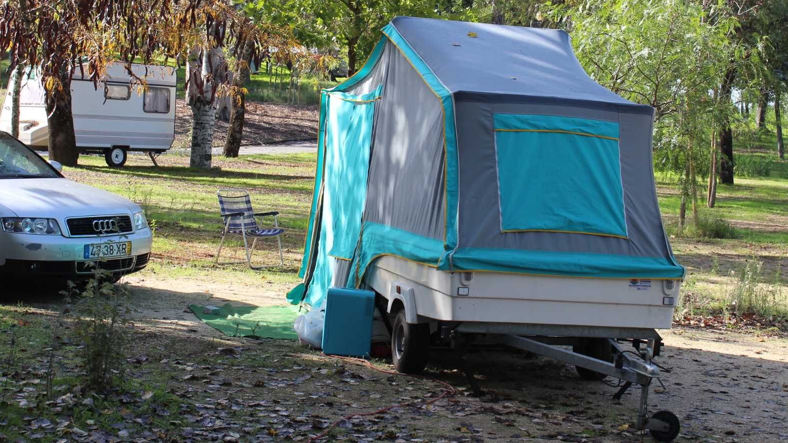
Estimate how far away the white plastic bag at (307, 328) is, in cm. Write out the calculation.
Edges: (315, 308), (315, 348)
Real span ≈ 33.9 cm
Apparent span = 348 - 308 = 40 px
Focal length ≈ 970 px
Distance from the camera = focal length × real span / apparent span = 970 × 33.9 / 40 = 822.1 cm
